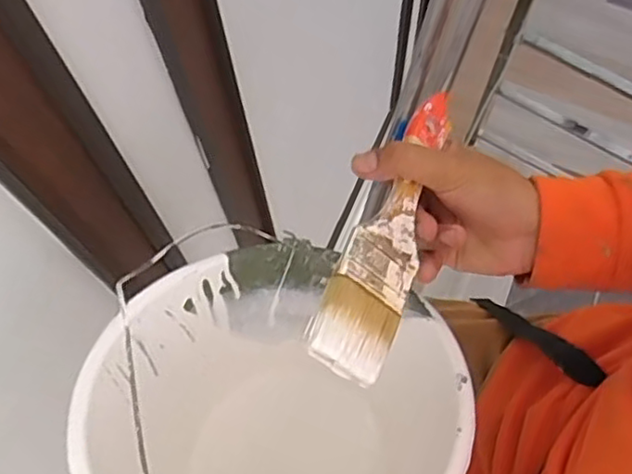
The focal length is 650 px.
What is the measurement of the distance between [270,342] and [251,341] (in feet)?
0.05

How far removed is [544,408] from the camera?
0.49 m

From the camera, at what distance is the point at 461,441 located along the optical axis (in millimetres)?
401

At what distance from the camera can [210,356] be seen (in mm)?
529

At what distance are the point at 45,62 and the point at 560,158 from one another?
2430 millimetres

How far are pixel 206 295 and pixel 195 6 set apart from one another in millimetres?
359

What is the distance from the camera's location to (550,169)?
2.32m

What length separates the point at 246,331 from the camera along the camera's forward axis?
539 millimetres

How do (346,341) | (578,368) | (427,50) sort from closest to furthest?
(346,341), (578,368), (427,50)

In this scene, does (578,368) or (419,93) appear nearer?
(578,368)

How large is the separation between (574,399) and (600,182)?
17.8 centimetres

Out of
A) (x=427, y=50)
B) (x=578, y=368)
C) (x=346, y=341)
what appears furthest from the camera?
(x=427, y=50)

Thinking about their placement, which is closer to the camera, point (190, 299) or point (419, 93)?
point (190, 299)

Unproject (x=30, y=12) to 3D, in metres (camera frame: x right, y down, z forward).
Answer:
(-0.192, -0.152, 0.471)

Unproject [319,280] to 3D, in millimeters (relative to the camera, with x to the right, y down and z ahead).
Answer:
(4, 34, 515)

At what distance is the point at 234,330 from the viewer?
0.53 m

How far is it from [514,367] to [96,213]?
42.6 cm

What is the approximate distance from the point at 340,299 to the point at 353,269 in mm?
19

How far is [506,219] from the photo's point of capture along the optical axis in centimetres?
39.2

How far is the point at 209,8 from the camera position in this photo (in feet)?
2.39

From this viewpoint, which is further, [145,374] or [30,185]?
[30,185]

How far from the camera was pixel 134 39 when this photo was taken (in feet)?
2.00

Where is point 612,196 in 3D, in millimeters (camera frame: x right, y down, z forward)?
(184, -25, 388)
